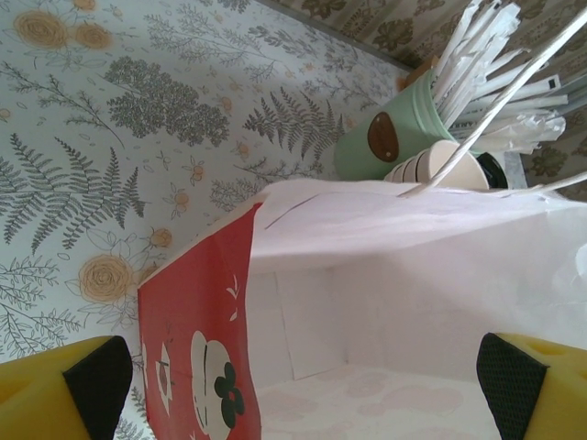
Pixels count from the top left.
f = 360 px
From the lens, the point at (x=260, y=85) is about 442mm away.
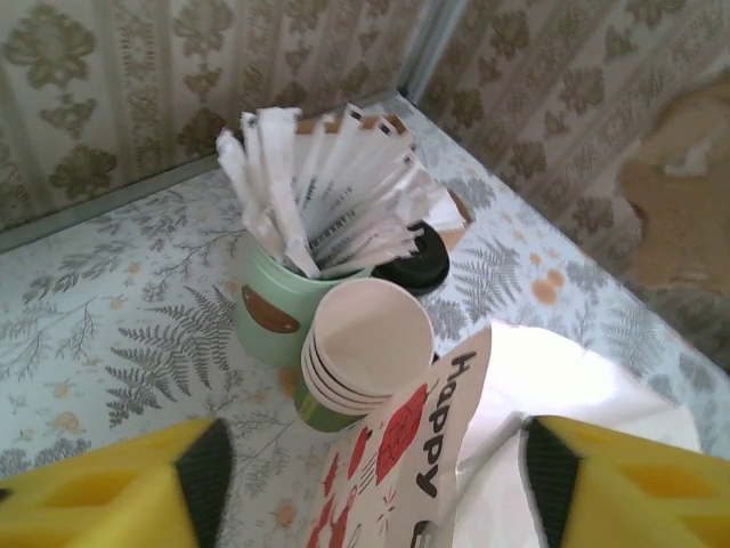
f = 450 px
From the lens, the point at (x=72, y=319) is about 400mm away.
